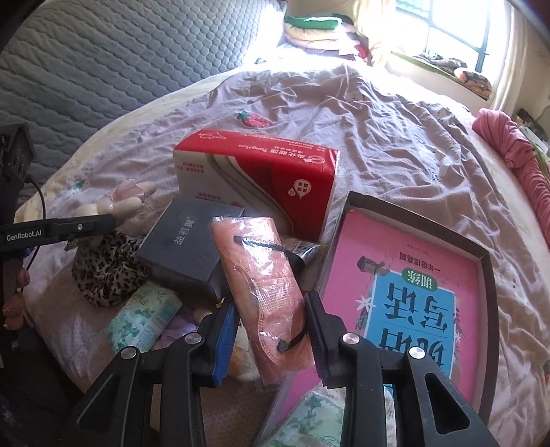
The distance from the camera to the point at column 167, row 293 is 16.3 cm.
The distance from the camera to the point at column 253, row 306 is 9.9 cm.
The distance from the camera to the point at column 106, row 232 is 16.2 cm.
The distance from the camera to the point at column 385, row 280 is 20.0 cm.
The distance from the camera to the point at column 296, row 180 is 19.9 cm.
The distance from the camera to the point at column 421, row 113 is 53.6 cm.
Judging by eye, the point at column 277, row 202 is 22.0 cm from the camera.
